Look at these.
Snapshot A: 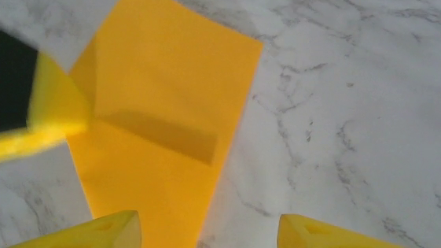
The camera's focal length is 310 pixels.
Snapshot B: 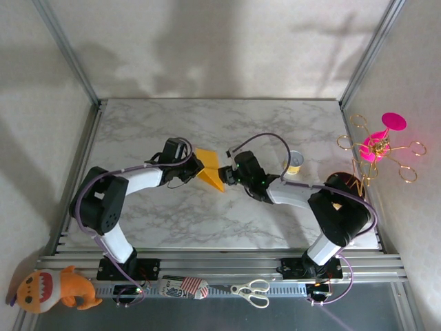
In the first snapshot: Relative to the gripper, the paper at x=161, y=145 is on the left.
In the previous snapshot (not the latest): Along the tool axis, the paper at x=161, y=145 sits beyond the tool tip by 8 centimetres.
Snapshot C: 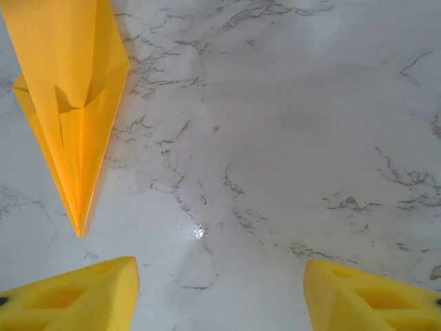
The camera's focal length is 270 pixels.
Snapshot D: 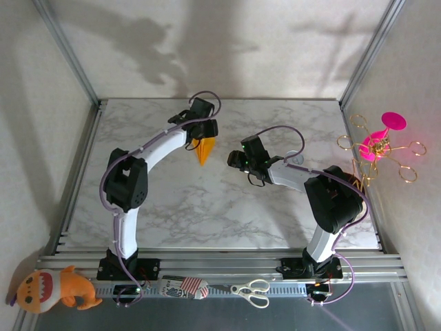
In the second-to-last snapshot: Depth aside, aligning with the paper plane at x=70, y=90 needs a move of 12 centimetres left and 4 centimetres up.
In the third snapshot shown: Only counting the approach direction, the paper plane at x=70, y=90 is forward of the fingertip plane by 14 centimetres.
